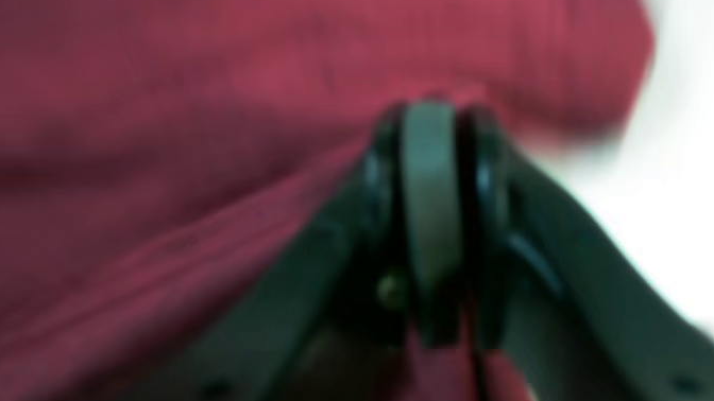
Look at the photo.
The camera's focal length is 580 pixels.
Give the depth of the surface at 698,1 relative to the camera.
Options: 0.239m | 0.137m
Answer: 0.239m
Of the surface at 427,266 and the surface at 670,50, which one is farther from the camera?
Options: the surface at 670,50 | the surface at 427,266
Answer: the surface at 670,50
dist the surface at 583,105 to the surface at 427,266?
Options: 0.300m | 0.157m | 0.574m
Answer: 0.157m
what depth is the surface at 619,171 at
Options: 0.231m | 0.443m | 0.853m | 0.120m
Answer: 0.231m
Quick one: the surface at 583,105 nearer the lens than the surface at 662,351?
Options: Yes | No
Answer: No
